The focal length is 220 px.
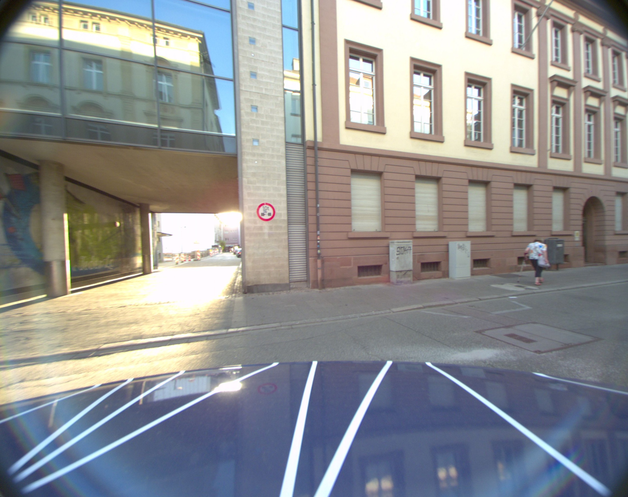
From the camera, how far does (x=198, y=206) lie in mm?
13979

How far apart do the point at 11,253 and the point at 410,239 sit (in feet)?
40.4

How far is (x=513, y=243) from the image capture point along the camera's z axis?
983 cm

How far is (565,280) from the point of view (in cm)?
870

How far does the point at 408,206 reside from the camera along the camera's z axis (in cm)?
814

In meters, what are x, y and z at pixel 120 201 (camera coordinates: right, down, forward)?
(-10.44, -2.67, 11.83)

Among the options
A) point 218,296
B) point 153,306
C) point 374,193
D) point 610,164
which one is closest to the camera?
point 153,306

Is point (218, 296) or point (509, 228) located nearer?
point (218, 296)

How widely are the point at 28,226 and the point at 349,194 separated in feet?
32.9

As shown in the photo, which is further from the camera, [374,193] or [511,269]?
[511,269]

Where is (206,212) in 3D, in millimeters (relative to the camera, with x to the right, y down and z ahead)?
(-8097, -2856, 16463)

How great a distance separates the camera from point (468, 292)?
6969mm

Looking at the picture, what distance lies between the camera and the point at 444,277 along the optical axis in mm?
8627

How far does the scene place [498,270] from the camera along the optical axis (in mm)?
9519

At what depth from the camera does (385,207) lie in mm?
7883

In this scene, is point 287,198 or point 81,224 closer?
point 287,198

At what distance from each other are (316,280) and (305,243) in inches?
48.9

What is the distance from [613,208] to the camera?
12172 mm

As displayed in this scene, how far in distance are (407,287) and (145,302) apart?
27.5 ft

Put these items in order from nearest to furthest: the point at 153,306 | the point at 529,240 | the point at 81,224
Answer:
1. the point at 153,306
2. the point at 81,224
3. the point at 529,240

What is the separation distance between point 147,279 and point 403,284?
12497 mm

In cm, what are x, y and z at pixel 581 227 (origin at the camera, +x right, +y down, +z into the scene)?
(1366, -123, 1132)

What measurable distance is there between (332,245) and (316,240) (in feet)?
2.08
